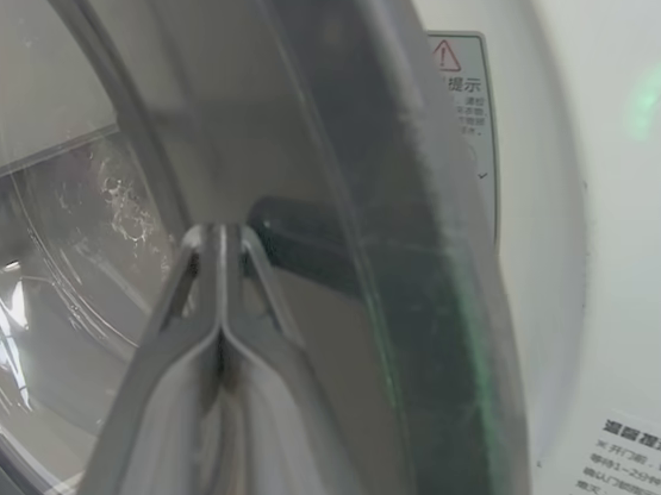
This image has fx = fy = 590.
| the surface at (565, 5) or the surface at (580, 290) farther away | surface at (580, 290) |
| the surface at (550, 88) or the surface at (635, 433) farther away | surface at (635, 433) |
| the surface at (613, 321) or the surface at (605, 92) farther away | surface at (613, 321) |
| the surface at (531, 136) depth (inches) | 6 |
| straight-line distance the surface at (580, 290) to the surface at (605, 92) (inches) | 2 |
| Euclidean the surface at (635, 433)–the surface at (531, 136) (inches) | 3 |
| the surface at (565, 5) to the surface at (613, 321) straight line (inches) | 3 |
